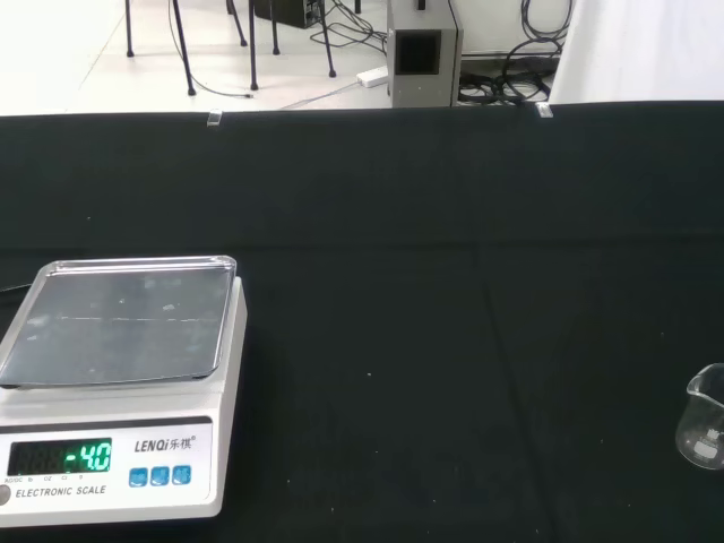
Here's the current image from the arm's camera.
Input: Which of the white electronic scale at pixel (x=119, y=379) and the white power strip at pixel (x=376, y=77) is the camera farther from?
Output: The white power strip
